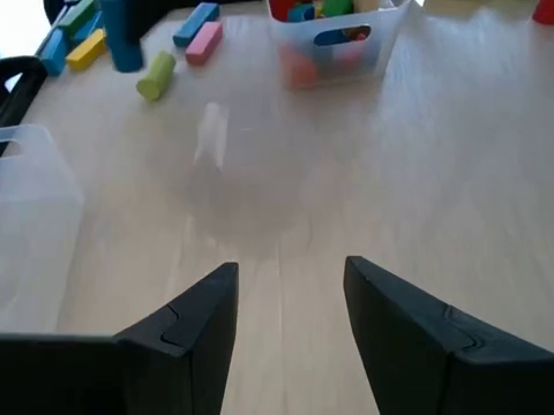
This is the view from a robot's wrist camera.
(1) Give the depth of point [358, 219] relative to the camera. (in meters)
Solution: 0.331
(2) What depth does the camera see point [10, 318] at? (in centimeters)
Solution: 29.0
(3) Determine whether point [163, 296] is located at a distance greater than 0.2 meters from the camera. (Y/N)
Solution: Y
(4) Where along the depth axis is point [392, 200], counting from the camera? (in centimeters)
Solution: 34.2
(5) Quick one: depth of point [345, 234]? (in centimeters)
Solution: 32.4
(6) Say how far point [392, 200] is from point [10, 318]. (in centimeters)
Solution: 34.2
